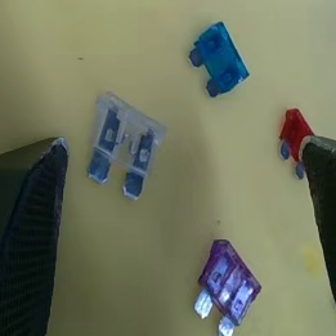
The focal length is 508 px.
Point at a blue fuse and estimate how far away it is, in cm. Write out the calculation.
Location: (219, 61)
Opposite edges: (202, 32), (231, 89)
Apparent size = √((231 - 202)² + (89 - 32)²) = 64 px
Physical size ≈ 1.7 cm
Distance from the camera = focal length · physical size / apparent size = 508 · 1.7 / 64 = 13.5 cm
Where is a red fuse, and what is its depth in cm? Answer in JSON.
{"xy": [290, 129], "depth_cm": 16.5}
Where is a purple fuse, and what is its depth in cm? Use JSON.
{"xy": [224, 279], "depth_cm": 12.1}
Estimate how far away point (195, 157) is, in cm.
12.8
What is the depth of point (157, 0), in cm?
13.5
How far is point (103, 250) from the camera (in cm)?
10.1
